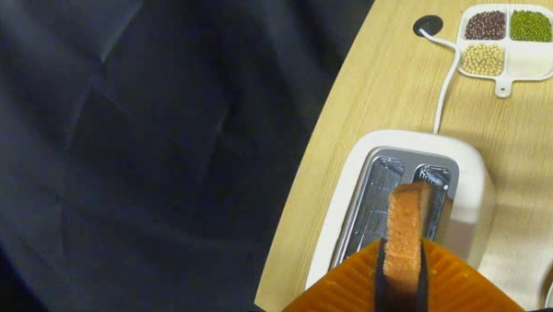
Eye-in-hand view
Please report the distance between the lens and the spot at pixel (394,105). [inches] Tell me briefly.
=> It's about 16.7 inches away.
Depth estimate for the spot at pixel (476,74), please. [inches] Tell me briefly.
=> Roughly 12.9 inches.
please estimate depth for the spot at pixel (333,151)
[inches] Tell me briefly.
=> The camera is 18.8 inches from the spot at pixel (333,151).
Estimate how far from the lens the spot at pixel (265,6) is. [inches] Tell me briefly.
=> About 28.4 inches.
Depth estimate for the spot at pixel (279,135), please. [inches] Tell me briefly.
=> The spot at pixel (279,135) sits about 38.5 inches away.
Determine the distance from the spot at pixel (290,170) to the spot at pixel (279,135). [inches] Tell me briefly.
=> Around 5.9 inches, point to point.
camera to the spot at pixel (290,170) distance pls
[inches] Tell me briefly.
=> About 41.1 inches.
Measure the straight-line distance from the spot at pixel (394,105) to the spot at pixel (476,74). [inches] Tell me briefly.
=> approx 5.4 inches
